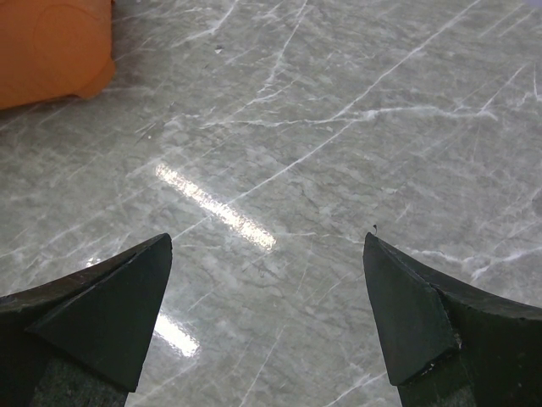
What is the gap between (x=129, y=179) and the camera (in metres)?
0.410

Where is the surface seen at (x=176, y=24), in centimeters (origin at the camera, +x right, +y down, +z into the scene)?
(-15.2, -26.7, 49.6)

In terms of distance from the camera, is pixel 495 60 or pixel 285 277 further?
pixel 495 60

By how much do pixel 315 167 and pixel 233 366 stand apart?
23.2 centimetres

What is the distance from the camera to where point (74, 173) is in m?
0.420

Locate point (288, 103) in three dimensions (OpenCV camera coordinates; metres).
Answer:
(0.014, -0.128, 0.430)

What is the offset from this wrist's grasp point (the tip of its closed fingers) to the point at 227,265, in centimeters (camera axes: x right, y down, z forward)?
(-4.9, 5.1, 21.4)

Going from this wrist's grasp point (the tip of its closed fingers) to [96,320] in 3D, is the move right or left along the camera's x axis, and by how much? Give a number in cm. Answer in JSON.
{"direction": "left", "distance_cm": 4.4}

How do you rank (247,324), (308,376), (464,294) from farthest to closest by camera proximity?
(247,324) → (308,376) → (464,294)

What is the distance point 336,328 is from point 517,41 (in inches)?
17.24

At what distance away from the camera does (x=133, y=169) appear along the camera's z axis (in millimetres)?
415

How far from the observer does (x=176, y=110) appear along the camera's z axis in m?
0.441

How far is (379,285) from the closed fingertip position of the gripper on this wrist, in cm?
5.2

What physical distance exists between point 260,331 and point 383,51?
38.7 cm

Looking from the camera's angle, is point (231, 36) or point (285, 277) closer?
point (285, 277)

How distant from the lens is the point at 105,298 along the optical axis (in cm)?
9.4

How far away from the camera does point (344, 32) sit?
1.522 feet

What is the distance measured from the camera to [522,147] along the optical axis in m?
0.384

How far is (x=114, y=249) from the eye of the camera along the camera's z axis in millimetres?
381

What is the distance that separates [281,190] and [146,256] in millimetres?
273

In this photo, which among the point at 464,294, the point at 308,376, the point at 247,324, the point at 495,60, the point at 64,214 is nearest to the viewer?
the point at 464,294

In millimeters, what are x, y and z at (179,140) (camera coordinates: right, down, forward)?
(-125, -78, 424)

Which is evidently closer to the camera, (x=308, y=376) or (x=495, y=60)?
(x=308, y=376)

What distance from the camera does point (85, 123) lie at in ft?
1.463

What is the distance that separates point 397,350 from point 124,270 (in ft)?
0.299

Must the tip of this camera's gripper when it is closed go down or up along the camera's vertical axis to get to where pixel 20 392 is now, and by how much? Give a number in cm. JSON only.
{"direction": "down", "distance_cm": 2.0}
